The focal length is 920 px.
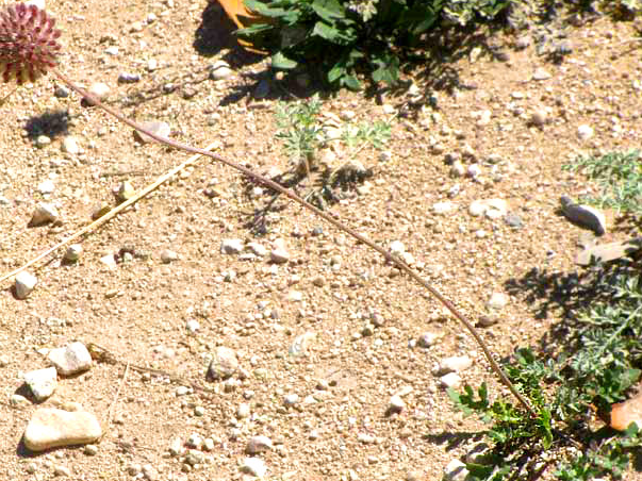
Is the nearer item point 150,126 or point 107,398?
point 107,398

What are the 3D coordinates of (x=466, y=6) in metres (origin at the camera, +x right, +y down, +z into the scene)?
(0.54, -0.87, 3.45)

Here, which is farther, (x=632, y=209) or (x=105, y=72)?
(x=105, y=72)

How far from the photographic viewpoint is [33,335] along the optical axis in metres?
3.11

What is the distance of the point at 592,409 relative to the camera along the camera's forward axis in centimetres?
279

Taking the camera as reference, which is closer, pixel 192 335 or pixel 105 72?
pixel 192 335

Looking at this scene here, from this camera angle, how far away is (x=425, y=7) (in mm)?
3509

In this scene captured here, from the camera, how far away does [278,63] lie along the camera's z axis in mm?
3527

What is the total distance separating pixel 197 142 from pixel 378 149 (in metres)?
0.69

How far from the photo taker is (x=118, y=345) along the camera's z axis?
306 centimetres

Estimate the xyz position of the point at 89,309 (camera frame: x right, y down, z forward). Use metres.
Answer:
(-0.79, 0.23, 3.15)

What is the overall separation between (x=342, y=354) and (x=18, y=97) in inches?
71.7

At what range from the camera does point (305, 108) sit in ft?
11.0

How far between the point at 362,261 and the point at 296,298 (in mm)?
259

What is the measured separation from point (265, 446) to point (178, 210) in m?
0.97

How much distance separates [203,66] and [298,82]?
1.36 ft

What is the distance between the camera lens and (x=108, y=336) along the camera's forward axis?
10.1 feet

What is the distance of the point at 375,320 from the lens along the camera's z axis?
298 cm

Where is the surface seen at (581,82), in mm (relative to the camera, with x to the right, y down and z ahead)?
(965, -585, 3425)

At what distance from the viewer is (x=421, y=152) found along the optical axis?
3.35 m

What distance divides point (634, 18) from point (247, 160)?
1.60 meters
